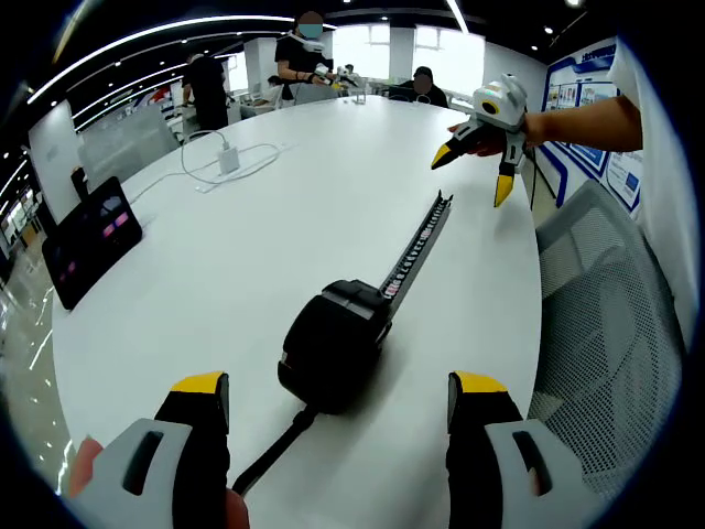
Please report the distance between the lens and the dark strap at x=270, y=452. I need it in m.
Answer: 0.125
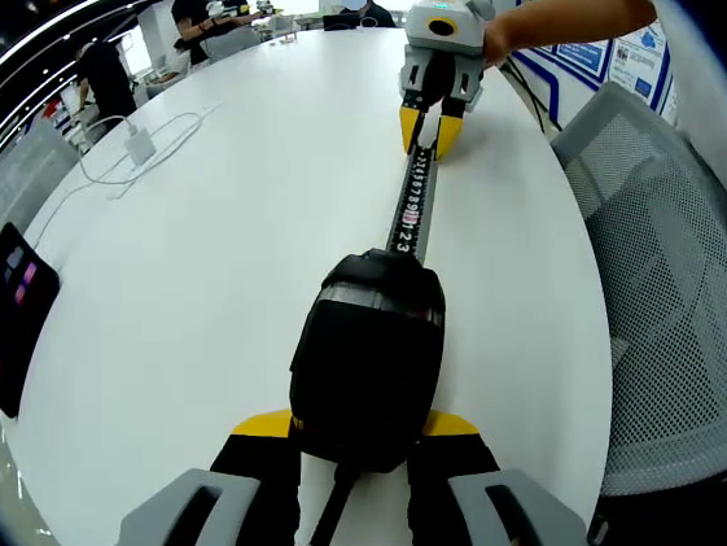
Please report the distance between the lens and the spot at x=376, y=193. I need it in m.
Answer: 0.231
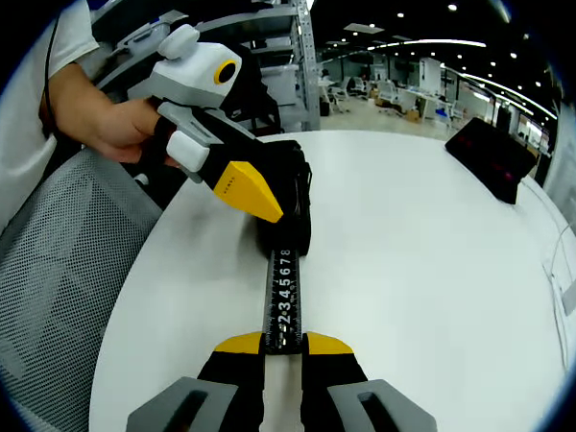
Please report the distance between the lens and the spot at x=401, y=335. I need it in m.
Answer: 0.114
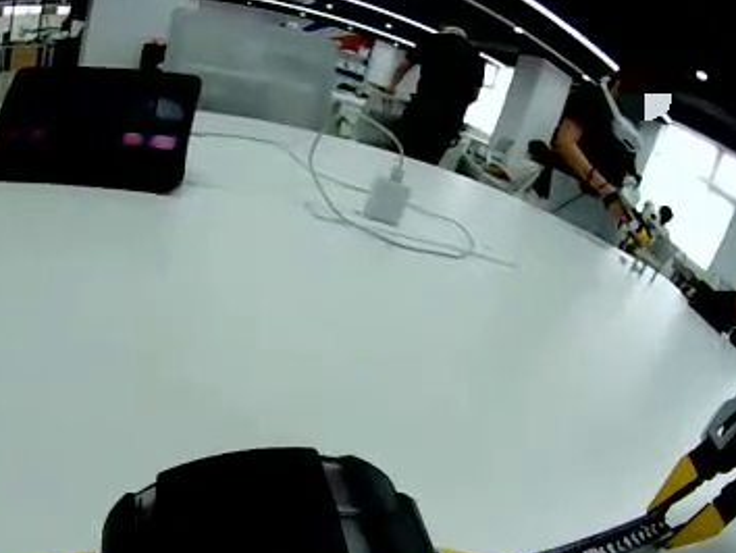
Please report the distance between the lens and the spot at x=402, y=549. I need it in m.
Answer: 0.080
